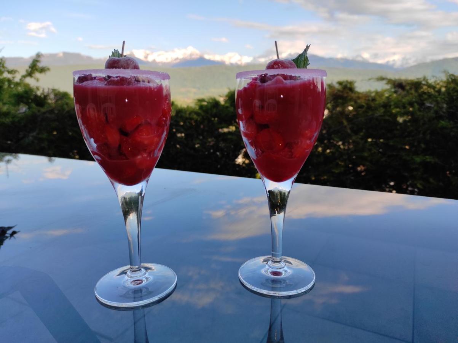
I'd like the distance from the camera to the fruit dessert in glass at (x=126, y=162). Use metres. 0.47 metres.
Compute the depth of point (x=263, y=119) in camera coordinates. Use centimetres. 48 centimetres.
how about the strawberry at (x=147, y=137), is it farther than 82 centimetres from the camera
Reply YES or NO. NO.
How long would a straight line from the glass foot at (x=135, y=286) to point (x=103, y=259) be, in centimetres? 6 centimetres.
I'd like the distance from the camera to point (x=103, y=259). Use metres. 0.52 metres.
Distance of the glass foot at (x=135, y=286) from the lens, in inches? 19 inches.
